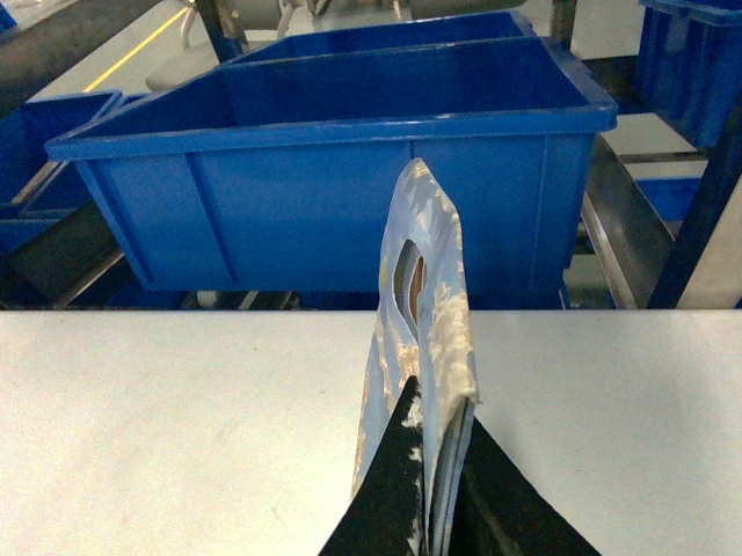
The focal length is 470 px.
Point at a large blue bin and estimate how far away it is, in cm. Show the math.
Location: (248, 178)
Edge pixels: (80, 172), (587, 172)
Size in the image = 587 - 80 = 507 px
Real size ≈ 43.9 cm
Depth = focal length · real size / size in the image = 470 · 43.9 / 507 = 40.7 cm
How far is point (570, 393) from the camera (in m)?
0.309
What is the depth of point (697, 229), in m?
0.297
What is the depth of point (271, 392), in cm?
34.4
